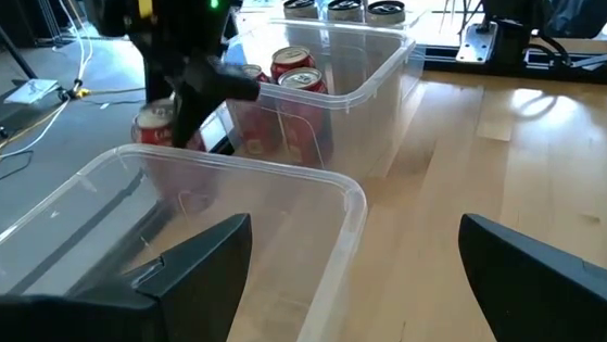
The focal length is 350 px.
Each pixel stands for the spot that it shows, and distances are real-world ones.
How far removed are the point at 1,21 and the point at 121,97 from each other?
2.146m

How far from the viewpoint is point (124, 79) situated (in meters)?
2.915

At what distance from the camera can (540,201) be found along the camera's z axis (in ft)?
1.287

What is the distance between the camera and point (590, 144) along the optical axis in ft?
1.466

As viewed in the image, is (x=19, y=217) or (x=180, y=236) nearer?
(x=180, y=236)

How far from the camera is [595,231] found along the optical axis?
1.156ft

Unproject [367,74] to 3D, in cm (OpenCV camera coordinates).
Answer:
(9.3, -14.0, 50.5)

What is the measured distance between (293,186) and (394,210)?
0.182 meters

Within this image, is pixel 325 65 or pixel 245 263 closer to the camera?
pixel 245 263

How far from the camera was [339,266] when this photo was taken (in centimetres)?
20.2

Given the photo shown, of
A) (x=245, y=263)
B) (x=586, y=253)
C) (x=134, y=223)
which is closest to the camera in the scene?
(x=245, y=263)

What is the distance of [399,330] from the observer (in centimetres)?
31.1

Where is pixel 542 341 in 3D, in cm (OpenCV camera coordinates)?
(4.9, 3.5, 7.0)

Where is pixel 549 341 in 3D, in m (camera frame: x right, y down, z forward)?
(0.049, 0.034, 0.068)

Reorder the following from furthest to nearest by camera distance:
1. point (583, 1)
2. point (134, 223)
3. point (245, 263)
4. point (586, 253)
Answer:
point (583, 1), point (134, 223), point (586, 253), point (245, 263)

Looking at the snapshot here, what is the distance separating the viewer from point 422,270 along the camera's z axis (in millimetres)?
352

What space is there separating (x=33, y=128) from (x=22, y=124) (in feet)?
0.426

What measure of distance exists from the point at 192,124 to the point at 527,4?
0.534 m

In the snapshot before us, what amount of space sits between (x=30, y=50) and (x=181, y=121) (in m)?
4.579

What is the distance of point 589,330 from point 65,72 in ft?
12.780

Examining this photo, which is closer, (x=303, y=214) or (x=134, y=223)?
(x=303, y=214)

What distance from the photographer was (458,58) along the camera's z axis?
2.089 feet

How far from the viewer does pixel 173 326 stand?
63 mm
